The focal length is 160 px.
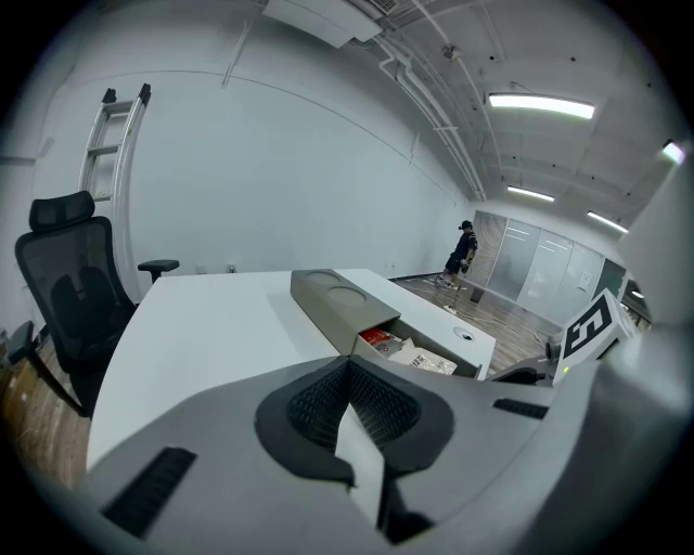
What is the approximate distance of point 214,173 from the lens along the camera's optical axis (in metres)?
1.02

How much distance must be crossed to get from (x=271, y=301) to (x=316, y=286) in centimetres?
12.4

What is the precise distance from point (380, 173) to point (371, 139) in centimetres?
46.9

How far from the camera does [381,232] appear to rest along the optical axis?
241.4 cm

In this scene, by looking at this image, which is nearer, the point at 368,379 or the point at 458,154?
the point at 368,379

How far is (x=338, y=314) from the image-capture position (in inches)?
10.31

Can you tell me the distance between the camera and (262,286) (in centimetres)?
42.3

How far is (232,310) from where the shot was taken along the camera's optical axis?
0.30 meters

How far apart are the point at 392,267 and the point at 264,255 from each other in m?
2.14

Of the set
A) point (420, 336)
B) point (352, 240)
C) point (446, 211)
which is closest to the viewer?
point (420, 336)

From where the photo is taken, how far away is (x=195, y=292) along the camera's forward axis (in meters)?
0.32

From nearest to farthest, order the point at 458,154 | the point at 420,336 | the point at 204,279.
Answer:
the point at 420,336
the point at 204,279
the point at 458,154

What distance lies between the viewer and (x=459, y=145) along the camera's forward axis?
2190 millimetres

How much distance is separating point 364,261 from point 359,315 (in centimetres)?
220.9

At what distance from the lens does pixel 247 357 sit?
0.21m

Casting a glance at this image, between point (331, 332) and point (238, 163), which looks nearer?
point (331, 332)

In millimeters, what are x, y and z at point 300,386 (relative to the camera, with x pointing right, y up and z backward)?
(-20, -50, -64)

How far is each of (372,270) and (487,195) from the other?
4.74m

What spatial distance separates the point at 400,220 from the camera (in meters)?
2.57

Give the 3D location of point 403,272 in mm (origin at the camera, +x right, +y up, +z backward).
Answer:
(1171, 60, -3227)

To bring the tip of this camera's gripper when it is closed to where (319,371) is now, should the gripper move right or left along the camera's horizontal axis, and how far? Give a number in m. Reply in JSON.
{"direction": "left", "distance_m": 0.023}

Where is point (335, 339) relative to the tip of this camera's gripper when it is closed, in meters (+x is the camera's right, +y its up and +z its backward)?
(-0.027, -0.057, -0.160)

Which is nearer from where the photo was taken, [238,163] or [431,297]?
[238,163]

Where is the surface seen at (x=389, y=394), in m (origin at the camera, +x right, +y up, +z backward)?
(0.020, -0.055, -0.064)

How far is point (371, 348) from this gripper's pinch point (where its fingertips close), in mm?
119

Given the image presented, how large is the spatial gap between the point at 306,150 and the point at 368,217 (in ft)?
3.74

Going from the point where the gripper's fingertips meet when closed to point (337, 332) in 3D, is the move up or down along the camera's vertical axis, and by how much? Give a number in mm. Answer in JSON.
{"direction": "down", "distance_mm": 41}
